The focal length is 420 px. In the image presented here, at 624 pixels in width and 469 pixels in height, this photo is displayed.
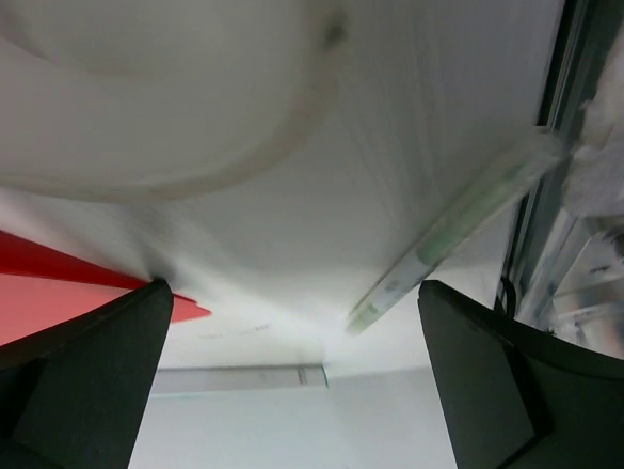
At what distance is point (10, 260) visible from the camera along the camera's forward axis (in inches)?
4.16

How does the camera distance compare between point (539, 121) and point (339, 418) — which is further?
point (339, 418)

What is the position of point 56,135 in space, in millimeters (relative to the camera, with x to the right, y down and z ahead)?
(-47, -18, 75)

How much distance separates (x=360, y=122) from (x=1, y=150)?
6.8 centimetres

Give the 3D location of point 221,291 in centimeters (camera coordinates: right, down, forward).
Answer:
(-3.5, 2.2, 16.1)

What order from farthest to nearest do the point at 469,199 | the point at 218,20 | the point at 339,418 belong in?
the point at 339,418 > the point at 469,199 > the point at 218,20

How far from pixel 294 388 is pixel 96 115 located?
307 millimetres

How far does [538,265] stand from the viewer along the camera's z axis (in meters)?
0.157

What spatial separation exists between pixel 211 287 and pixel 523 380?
4.40 inches

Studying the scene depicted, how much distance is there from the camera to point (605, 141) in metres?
0.078

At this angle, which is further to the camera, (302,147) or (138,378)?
(138,378)

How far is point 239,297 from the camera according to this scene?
0.169 m

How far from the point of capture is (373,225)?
12.1 centimetres

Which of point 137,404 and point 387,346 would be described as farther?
point 387,346

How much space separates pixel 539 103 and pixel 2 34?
3.45 inches

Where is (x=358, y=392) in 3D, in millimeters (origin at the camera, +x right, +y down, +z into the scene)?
(62, 208, 544)

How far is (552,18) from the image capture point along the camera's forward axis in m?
0.063

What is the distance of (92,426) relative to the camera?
0.312ft

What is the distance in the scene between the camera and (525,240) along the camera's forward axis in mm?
148

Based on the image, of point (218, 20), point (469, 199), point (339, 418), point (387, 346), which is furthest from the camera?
point (339, 418)

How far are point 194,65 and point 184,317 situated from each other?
145mm

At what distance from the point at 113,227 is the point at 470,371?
0.098 meters

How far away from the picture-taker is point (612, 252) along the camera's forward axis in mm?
115
